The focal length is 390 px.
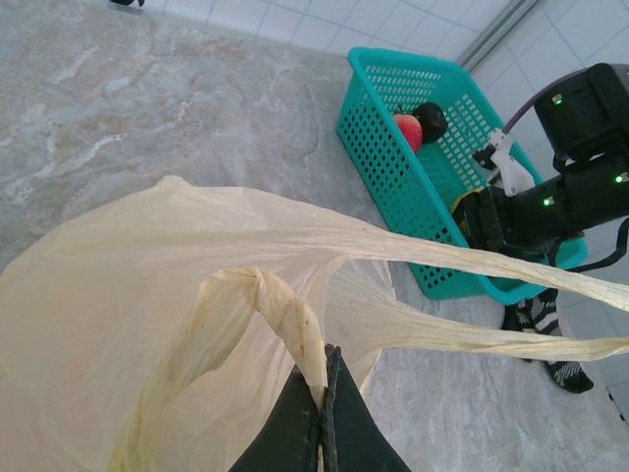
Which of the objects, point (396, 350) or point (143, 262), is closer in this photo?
point (143, 262)

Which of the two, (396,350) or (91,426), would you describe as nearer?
(91,426)

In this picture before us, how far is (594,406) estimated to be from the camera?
535mm

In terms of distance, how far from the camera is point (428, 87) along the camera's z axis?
1.971ft

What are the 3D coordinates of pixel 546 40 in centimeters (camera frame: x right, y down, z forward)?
(41.7, -35.2, 68.0)

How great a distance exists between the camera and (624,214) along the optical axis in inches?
12.44

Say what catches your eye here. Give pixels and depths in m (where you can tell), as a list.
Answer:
- dark fruit (429, 120): 0.590 m
- red fruit (408, 130)

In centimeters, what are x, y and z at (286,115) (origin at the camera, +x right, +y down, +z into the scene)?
(-3.6, -16.4, 51.7)

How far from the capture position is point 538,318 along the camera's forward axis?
531 millimetres

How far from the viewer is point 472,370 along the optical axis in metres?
0.458

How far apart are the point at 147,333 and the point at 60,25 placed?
37.0 centimetres

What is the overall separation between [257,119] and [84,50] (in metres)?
0.200

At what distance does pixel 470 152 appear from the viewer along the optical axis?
2.013 ft

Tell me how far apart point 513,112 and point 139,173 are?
68.7 cm

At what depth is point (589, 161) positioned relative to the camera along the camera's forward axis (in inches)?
12.97

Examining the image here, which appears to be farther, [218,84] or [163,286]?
[218,84]

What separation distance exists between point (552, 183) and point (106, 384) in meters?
0.400

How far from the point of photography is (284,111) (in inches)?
20.41
